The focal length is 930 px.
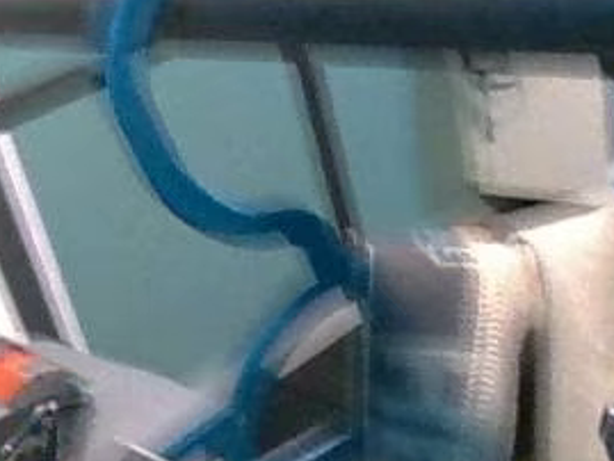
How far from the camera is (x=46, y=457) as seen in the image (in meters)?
0.104

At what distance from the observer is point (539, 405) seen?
14.0 cm

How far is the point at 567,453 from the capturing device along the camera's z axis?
0.452 feet

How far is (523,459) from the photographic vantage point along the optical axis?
13.9cm

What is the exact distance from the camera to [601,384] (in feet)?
0.434
